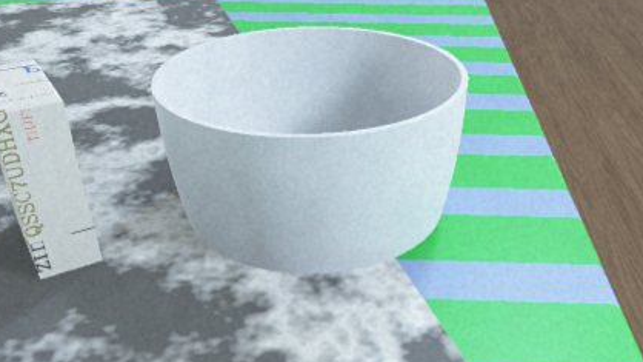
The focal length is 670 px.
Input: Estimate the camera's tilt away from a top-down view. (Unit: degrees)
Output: 61
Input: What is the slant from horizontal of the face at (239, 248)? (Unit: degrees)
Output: 79
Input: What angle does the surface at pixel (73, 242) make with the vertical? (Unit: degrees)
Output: 0
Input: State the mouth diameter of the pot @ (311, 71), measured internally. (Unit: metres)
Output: 0.11
